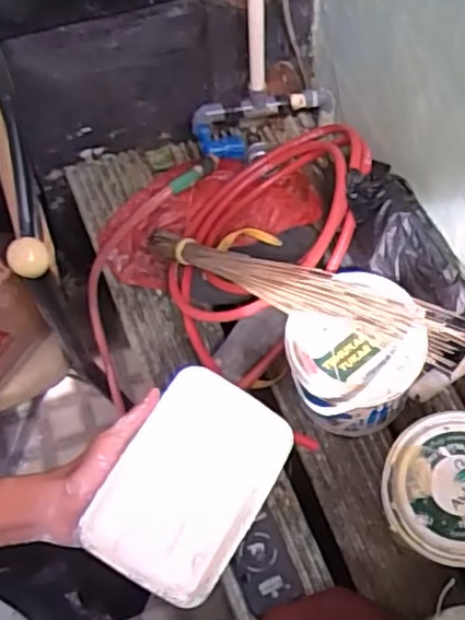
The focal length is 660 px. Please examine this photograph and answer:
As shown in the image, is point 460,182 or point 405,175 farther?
point 405,175

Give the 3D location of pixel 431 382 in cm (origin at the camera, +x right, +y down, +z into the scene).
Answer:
(30.8, 11.2, 98.2)

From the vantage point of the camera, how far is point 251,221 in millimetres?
1191

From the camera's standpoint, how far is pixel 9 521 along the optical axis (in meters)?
0.521

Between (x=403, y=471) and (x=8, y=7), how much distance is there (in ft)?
2.555

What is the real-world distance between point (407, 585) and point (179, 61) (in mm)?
897

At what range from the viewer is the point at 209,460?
570mm

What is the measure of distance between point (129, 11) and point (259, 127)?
333 mm

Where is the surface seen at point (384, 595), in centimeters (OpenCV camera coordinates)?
(21.5, 40.2, 88.7)

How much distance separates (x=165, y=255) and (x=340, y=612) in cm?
61.8

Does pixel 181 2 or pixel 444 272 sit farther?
pixel 181 2

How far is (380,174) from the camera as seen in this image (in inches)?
39.09

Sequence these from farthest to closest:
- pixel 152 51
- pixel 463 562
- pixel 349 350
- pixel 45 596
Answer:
pixel 152 51 → pixel 349 350 → pixel 463 562 → pixel 45 596

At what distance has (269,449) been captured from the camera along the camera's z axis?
574 mm

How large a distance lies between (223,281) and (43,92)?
1.338 feet

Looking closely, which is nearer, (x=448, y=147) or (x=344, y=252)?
(x=448, y=147)

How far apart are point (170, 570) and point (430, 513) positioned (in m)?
0.363

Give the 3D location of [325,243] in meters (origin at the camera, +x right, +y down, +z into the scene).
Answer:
(0.141, -0.098, 0.979)

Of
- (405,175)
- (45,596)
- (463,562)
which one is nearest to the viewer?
(45,596)

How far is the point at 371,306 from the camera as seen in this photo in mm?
855

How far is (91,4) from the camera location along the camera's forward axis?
95.8 cm

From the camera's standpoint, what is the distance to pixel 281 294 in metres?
0.881

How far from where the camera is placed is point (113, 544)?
0.532 meters
